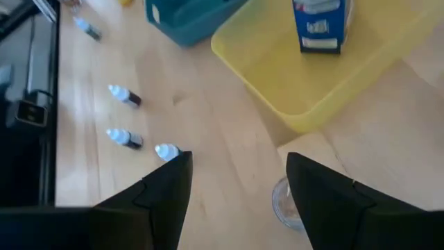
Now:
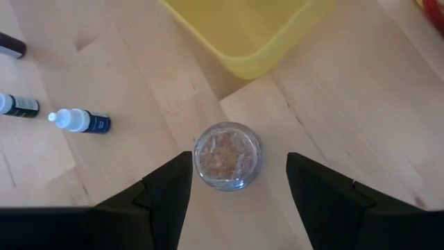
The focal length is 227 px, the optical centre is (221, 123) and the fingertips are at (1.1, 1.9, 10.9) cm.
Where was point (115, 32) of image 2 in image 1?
[202, 93]
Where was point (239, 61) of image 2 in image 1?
[293, 118]
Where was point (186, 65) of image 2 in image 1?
[252, 120]
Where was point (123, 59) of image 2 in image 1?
[205, 112]
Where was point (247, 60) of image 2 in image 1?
[300, 117]
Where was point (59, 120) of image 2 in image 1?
[161, 151]
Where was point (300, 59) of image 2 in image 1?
[347, 118]
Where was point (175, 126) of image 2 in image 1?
[239, 165]
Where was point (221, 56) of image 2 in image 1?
[279, 114]
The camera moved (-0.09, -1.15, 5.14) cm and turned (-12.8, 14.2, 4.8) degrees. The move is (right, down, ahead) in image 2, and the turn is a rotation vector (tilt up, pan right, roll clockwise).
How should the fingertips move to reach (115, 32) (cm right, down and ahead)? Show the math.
Match in image 1: (202, 93)
Lens distortion: small
With the camera's turn undone = (202, 93) rotated by (12.8, -14.2, -4.8) degrees = (135, 40)
Shift in x = 135 - 115 = 20 px
Pixels from centre = 135 - 221 = -86 px
Depth = (focal length · move right - pixels from centre · move ahead) / shift = (227 · (-0.09) - (-86) · 5.14) / 20 = (-20.43 - (-442.04)) / 20 = 421.61 / 20 = 21.1 cm
Right of the camera = (x - centre x) · depth / focal length = (115 - 221) · 21.1 / 227 = -9.9 cm
Down from the camera = (y - centre y) · depth / focal length = (32 - 123) · 21.1 / 227 = -8.5 cm
Offset = (right, down, depth) - fingertips = (-9.9, -8.5, 21.1) - (1.1, 1.9, 10.9) = (-11.0, -10.4, 10.2) cm
Between the fingers? no
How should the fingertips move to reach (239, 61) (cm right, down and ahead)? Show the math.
Match in image 1: (293, 118)
Lens distortion: small
With the camera's turn undone = (293, 118) rotated by (12.8, -14.2, -4.8) degrees = (233, 64)
Shift in x = 233 - 239 = -6 px, too small to triangulate
Depth by eye ≈ 11.7 cm
Right of the camera = (x - centre x) · depth / focal length = (239 - 221) · 11.7 / 227 = 0.9 cm
Down from the camera = (y - centre y) · depth / focal length = (61 - 123) · 11.7 / 227 = -3.2 cm
Offset = (right, down, depth) - fingertips = (0.9, -3.2, 11.7) - (1.1, 1.9, 10.9) = (-0.2, -5.1, 0.8) cm
Between the fingers? no
